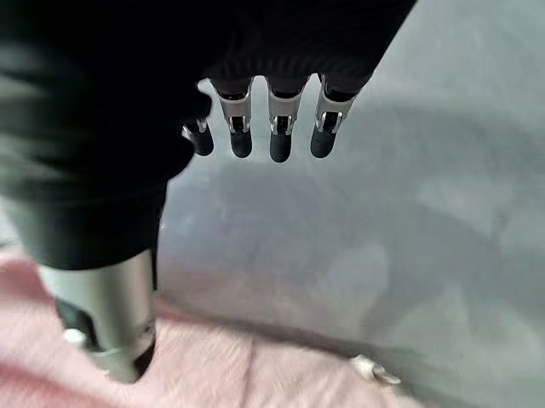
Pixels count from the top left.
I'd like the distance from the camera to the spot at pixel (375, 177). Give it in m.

0.244

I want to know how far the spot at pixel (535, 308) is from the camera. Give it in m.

0.262

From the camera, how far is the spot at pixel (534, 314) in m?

0.262

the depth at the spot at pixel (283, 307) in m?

0.246

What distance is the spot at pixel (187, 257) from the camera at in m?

0.237

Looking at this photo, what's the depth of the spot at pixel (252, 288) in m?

0.243

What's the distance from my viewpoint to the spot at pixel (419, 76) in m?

0.240

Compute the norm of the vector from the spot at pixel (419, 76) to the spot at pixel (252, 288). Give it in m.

0.241

